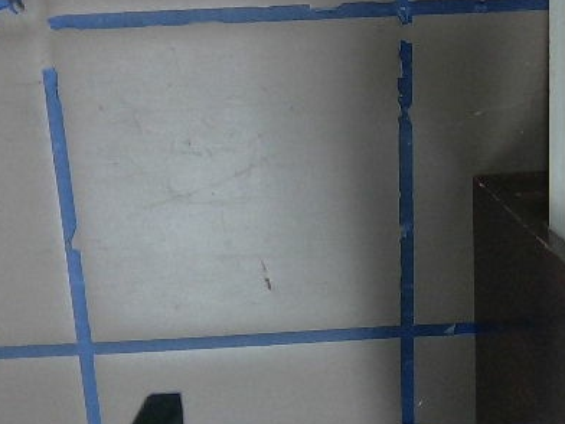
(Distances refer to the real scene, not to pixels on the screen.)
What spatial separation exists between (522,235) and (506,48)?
0.15 m

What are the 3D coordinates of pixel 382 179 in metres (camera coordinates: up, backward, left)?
(0.023, -0.479, -0.072)

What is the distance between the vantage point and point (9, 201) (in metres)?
0.49

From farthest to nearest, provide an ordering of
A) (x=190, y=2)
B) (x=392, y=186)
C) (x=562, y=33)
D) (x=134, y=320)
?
1. (x=134, y=320)
2. (x=392, y=186)
3. (x=190, y=2)
4. (x=562, y=33)

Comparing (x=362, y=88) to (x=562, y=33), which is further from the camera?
(x=362, y=88)

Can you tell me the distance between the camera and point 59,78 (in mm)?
465

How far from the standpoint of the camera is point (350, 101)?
18.21 inches

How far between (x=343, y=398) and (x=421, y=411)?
6.3cm

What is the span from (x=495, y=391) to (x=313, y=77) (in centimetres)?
25.3

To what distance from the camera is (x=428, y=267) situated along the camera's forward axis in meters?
0.50

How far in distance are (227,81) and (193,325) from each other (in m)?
0.19

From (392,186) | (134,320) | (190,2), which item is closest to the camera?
(190,2)

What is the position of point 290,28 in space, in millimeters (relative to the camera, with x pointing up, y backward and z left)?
(125, -448, -5)

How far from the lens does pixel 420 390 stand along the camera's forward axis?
1.739 feet

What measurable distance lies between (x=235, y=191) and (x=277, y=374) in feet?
0.49

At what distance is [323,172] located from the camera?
479mm

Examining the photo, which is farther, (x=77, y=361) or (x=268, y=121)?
(x=77, y=361)

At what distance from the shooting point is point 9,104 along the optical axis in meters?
0.47

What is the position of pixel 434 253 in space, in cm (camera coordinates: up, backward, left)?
(-3.1, -49.5, -11.4)

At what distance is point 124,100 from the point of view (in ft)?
1.53

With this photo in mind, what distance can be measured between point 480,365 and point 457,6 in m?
0.27

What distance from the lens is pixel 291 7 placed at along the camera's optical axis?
1.456 feet

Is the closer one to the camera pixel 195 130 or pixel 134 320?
pixel 195 130
